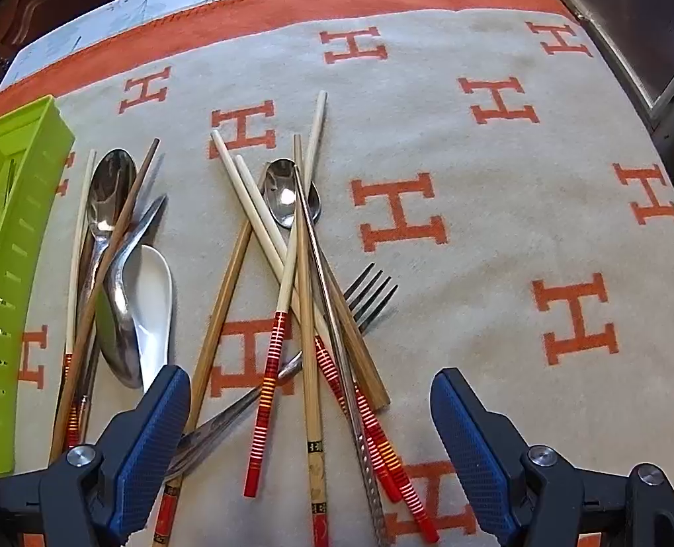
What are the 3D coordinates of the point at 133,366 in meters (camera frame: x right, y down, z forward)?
(-0.110, 0.051, 0.198)

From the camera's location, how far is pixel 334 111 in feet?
0.821

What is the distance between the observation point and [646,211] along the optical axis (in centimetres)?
20.1

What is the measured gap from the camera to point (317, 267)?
197 millimetres

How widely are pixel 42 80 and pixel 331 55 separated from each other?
33.8cm

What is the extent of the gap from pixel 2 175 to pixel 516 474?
17.20 inches

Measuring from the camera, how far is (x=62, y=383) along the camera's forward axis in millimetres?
202

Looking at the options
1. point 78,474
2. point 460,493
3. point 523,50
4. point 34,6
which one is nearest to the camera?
point 78,474

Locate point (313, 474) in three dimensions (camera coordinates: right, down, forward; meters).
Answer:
(-0.010, 0.093, 0.171)

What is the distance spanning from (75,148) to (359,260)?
0.259m

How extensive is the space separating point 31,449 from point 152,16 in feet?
1.391

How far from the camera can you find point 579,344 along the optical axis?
18.3cm

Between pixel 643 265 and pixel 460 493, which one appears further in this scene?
pixel 643 265

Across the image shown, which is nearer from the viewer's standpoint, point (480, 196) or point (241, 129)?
point (480, 196)

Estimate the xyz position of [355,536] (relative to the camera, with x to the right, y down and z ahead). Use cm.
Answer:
(1.1, 12.6, 16.6)

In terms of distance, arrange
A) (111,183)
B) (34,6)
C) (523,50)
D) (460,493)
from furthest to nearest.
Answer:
(34,6), (523,50), (111,183), (460,493)

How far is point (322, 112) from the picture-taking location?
244 millimetres

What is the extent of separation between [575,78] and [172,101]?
0.310 meters

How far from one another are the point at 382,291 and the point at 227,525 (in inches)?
5.79

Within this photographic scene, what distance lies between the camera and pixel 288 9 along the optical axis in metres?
0.298

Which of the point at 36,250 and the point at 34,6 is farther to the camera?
the point at 34,6

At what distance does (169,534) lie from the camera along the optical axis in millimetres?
172

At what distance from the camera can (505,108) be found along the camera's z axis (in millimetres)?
237
